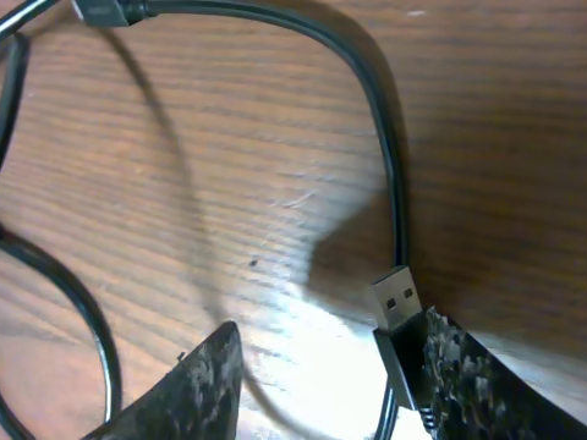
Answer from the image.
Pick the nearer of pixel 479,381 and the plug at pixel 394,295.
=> pixel 479,381
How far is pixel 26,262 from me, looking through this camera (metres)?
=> 0.170 metres
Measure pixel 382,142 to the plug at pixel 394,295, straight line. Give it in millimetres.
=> 39 millimetres
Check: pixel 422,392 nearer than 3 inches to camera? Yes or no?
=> no
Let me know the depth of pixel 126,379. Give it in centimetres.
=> 16.1 centimetres
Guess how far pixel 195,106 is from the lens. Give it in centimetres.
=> 12.6 centimetres
